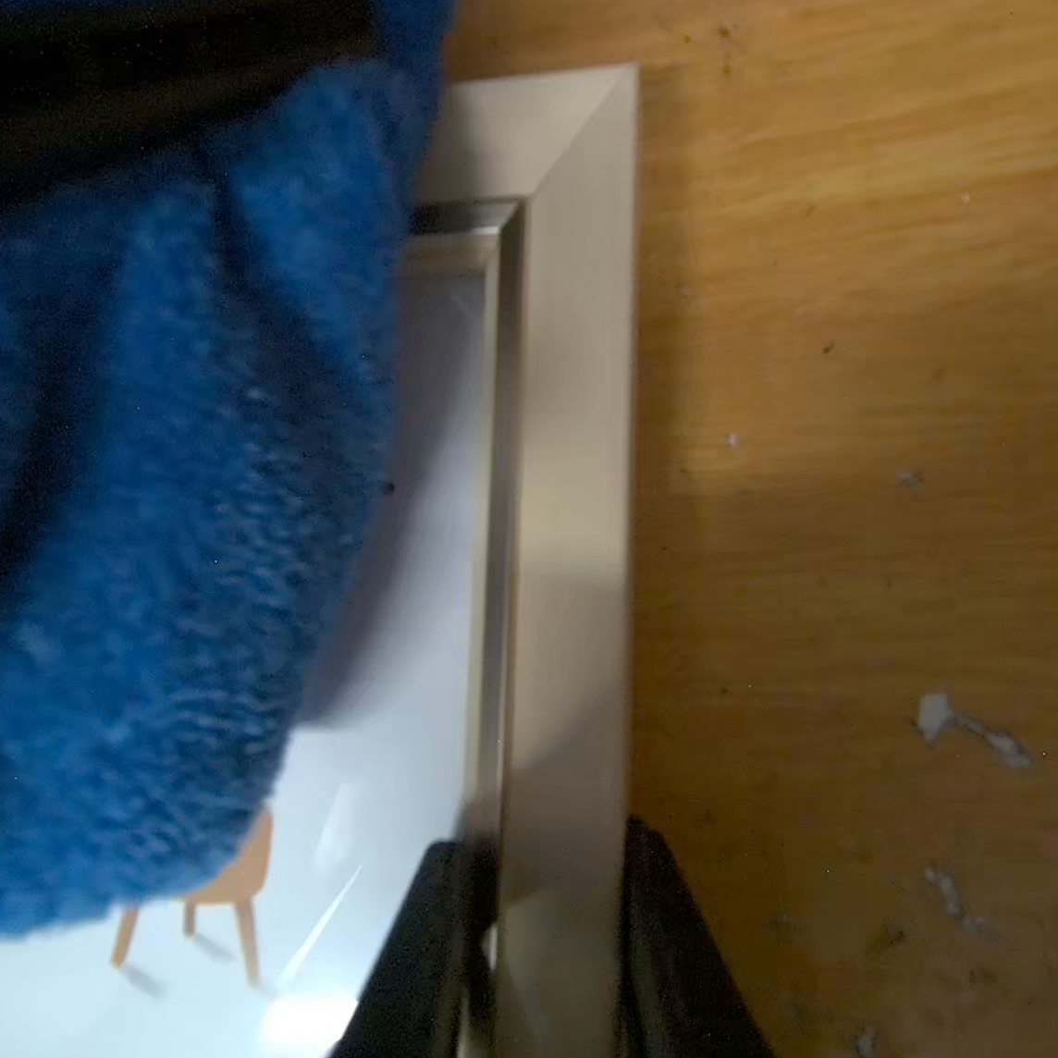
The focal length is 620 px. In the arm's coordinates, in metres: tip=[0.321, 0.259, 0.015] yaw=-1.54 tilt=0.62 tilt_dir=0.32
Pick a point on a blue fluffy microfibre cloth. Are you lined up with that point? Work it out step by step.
Blue fluffy microfibre cloth: at (63, 429)
Going straight down, the gripper lands at: (512, 877)
Error right in the image ≈ -0.039 m
Error up in the image ≈ 0.054 m
Image right, in the arm's axes = (cos(yaw), sin(yaw)) = (cos(-1.54), sin(-1.54)) = (0.031, -1.000)
Image up, in the arm's axes = (-sin(yaw), cos(yaw)) = (1.000, 0.031)
Move = error right × image right + error up × image up = -0.039 × (0.031, -1.000) + 0.054 × (1.000, 0.031) = (0.053, 0.041) m
New position = tip + move = (0.321, 0.259) + (0.053, 0.041) = (0.374, 0.300) m
Length of the move = √(0.053² + 0.041²) = 0.067 m
Lined up (within 0.02 m)? 0.067 ≥ 0.02, so no
